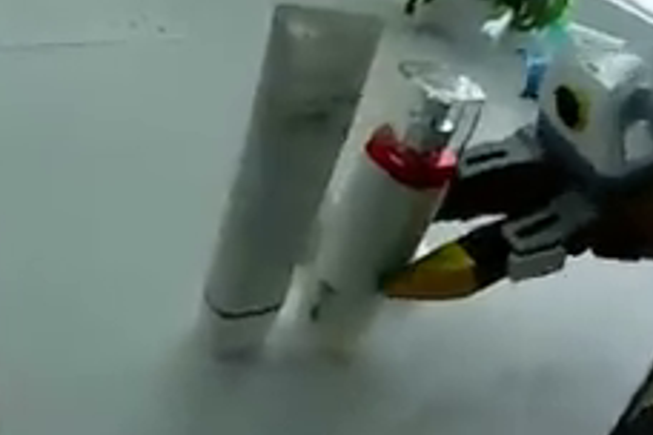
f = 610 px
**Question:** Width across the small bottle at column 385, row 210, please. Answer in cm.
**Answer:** 4.5 cm

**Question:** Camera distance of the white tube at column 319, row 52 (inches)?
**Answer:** 9.1 in

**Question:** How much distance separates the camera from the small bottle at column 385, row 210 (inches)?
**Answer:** 11.1 in

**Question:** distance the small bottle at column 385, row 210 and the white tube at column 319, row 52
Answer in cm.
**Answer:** 8.9 cm

